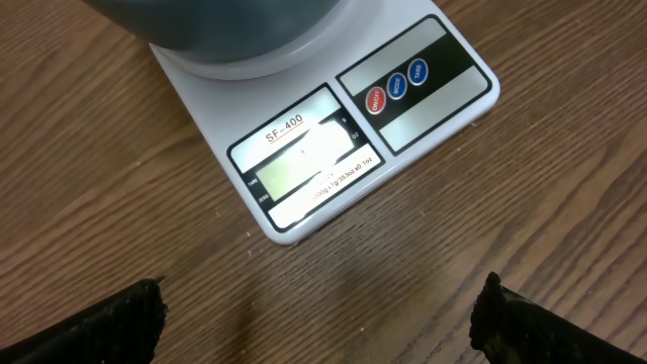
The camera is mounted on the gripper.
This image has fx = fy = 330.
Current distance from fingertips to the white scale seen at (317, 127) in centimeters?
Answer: 10.5 centimetres
